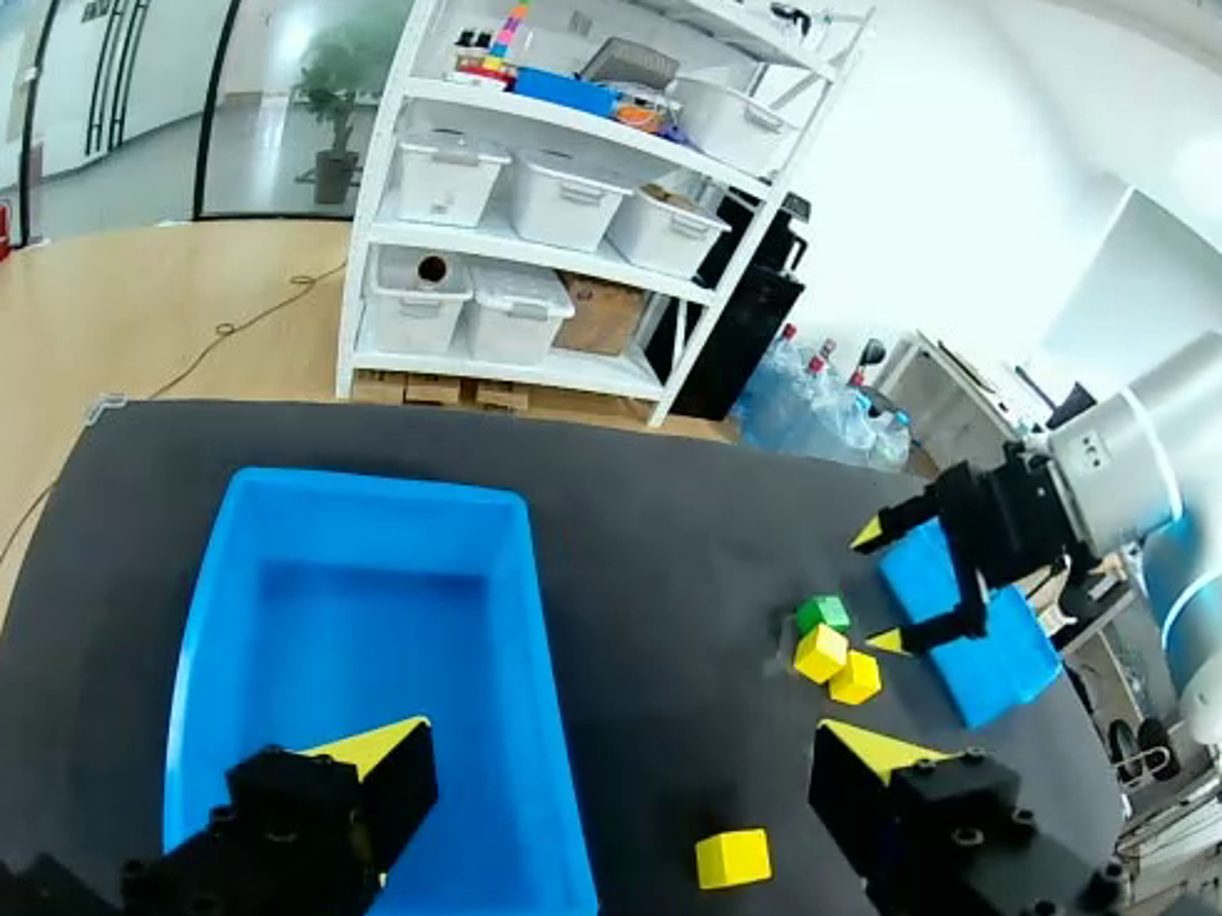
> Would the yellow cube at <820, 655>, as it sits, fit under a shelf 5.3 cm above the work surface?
yep
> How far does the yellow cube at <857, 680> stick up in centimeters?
3.1
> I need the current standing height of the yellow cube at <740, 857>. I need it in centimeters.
2.9
